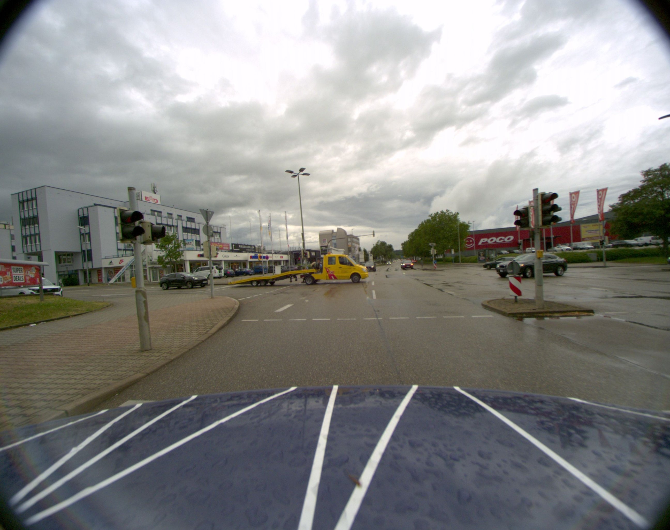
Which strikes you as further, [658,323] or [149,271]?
[149,271]

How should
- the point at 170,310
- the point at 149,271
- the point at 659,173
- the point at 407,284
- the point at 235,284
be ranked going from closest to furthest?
the point at 170,310
the point at 407,284
the point at 235,284
the point at 659,173
the point at 149,271

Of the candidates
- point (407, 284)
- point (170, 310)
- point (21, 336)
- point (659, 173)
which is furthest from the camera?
point (659, 173)

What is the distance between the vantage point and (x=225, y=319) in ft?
23.9

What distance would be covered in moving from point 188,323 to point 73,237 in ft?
180

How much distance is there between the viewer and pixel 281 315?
26.8ft

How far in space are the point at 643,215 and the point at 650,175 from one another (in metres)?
5.27

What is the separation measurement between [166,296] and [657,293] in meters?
23.5

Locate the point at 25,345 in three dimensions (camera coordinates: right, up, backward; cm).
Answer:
(-716, -179, -542)

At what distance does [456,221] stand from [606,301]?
6151cm

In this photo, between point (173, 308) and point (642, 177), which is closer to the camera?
point (173, 308)

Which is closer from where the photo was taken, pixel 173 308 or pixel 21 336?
pixel 21 336

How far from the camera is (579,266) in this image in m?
24.4

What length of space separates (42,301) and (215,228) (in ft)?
203

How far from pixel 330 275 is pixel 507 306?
41.1ft

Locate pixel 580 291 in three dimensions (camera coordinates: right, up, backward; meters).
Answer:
(9.90, -0.94, -9.53)

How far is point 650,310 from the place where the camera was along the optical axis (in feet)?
20.4

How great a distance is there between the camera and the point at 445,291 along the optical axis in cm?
1174

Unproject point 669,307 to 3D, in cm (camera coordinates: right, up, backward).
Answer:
(905, -107, -639)

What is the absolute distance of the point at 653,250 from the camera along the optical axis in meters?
27.7

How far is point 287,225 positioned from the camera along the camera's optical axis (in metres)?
36.5

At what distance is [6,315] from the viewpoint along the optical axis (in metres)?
7.47

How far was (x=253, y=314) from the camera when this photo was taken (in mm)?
8451
